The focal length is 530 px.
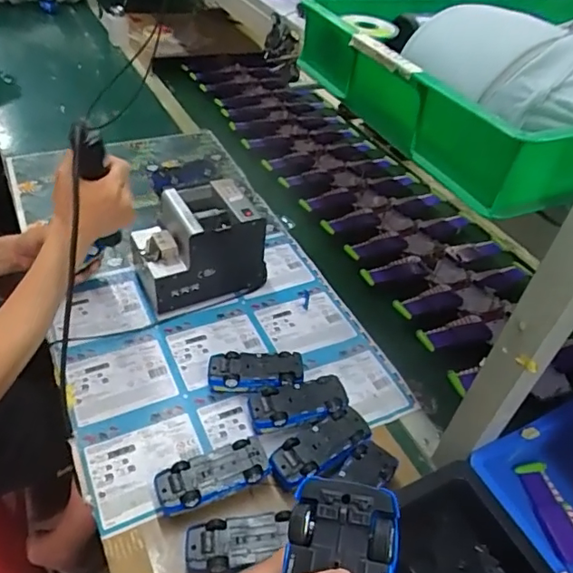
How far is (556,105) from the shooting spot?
550 millimetres

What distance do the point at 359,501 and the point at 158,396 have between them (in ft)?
1.662

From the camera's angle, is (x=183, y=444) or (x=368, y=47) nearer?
(x=368, y=47)

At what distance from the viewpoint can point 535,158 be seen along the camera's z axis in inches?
16.97

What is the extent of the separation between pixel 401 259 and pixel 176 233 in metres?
0.419

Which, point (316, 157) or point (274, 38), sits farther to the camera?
point (316, 157)

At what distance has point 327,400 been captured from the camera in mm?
694

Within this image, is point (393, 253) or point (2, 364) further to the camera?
point (393, 253)

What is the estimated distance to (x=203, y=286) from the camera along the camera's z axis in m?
0.835

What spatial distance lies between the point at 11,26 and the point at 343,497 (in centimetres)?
196.5

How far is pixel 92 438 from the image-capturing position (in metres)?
0.666

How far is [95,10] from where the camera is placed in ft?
5.517

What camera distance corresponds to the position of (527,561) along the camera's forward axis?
21.56 inches

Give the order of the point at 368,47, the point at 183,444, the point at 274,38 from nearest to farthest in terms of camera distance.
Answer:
the point at 368,47 < the point at 183,444 < the point at 274,38

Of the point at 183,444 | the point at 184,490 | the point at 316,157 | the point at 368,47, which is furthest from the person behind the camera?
the point at 316,157

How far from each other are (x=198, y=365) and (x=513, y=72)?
0.544 m

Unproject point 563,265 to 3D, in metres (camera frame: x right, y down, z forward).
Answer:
(0.234, -0.018, 0.448)

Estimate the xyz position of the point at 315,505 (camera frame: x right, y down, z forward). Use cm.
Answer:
(1.5, 11.2, 27.0)

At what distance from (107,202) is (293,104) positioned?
3.009 ft

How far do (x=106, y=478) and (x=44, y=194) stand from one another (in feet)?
1.993

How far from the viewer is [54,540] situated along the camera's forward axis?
3.544 feet

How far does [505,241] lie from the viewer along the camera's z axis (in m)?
1.162

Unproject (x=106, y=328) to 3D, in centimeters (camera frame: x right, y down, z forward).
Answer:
(-27.2, 6.4, 79.9)
